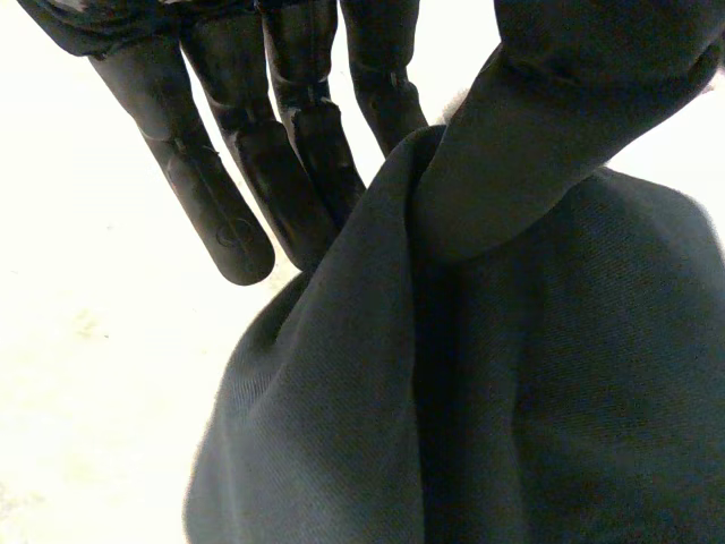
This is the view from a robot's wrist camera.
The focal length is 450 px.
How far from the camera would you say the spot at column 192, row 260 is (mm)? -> About 688 millimeters
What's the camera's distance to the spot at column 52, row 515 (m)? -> About 0.594 meters
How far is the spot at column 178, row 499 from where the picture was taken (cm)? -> About 65.0 centimeters
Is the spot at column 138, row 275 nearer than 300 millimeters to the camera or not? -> No
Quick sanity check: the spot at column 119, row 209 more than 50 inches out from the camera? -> No
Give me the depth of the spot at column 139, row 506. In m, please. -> About 0.632 meters
